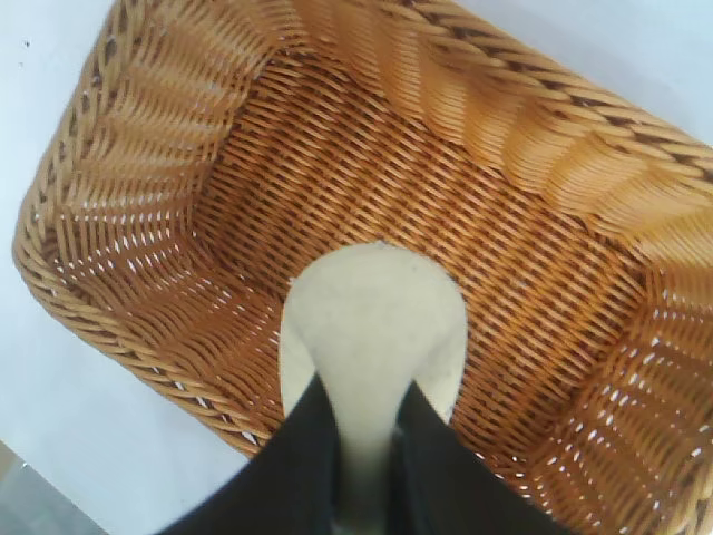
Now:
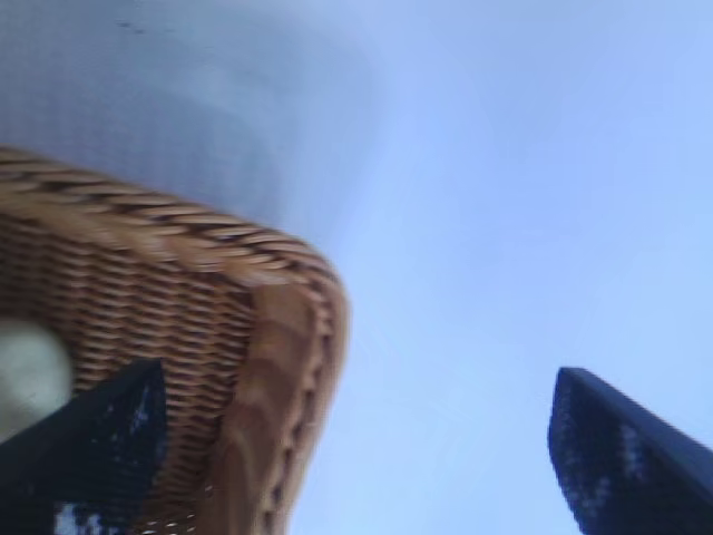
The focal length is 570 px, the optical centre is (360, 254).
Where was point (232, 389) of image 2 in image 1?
[597, 365]
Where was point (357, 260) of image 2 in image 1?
out of view
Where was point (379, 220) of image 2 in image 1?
out of view
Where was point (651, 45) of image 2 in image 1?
out of view
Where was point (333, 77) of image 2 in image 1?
out of view
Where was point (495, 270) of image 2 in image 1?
out of view
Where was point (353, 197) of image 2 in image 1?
out of view
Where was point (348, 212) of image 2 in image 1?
out of view
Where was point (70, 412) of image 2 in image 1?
on the gripper
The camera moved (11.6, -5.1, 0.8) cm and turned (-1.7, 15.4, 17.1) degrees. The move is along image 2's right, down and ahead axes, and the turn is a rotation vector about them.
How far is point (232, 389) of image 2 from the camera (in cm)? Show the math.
Same point in image 1: (597, 365)
Lens distortion: small
Corrected for the turn = (597, 365) rotated by (1.7, -15.4, -17.1) degrees = (451, 293)
Parallax in x = 451 - 232 = 219 px
Pixels from centre = 451 - 360 = 91 px
Depth = (focal length * move right - pixels from centre * move ahead) / parallax = (570 * 11.6 - 91 * 0.8) / 219 = (6612 - 72.8) / 219 = 6539.2 / 219 = 29.9 cm
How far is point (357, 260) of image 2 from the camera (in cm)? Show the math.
Same point in image 1: out of view, so can't triangulate
Estimated depth: about 30.1 cm
